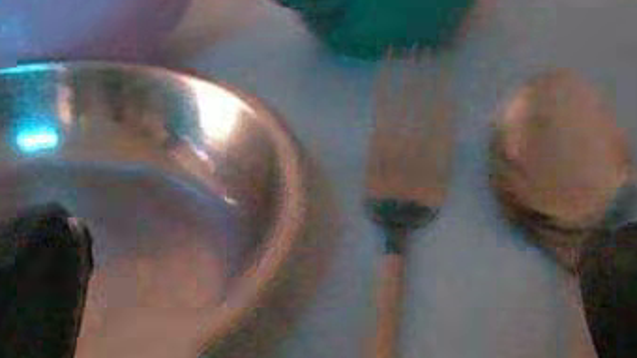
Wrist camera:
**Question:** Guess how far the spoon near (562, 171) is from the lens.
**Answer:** The z-distance from the camera to the spoon near (562, 171) is 21.0 cm.

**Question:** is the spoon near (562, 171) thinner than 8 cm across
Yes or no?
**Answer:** Yes

